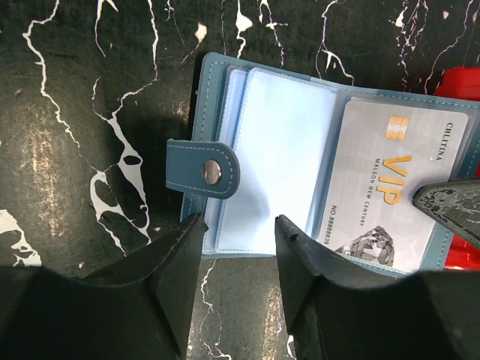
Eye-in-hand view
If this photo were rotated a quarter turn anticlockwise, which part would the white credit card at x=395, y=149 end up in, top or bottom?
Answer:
top
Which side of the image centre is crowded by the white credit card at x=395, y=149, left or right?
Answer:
right
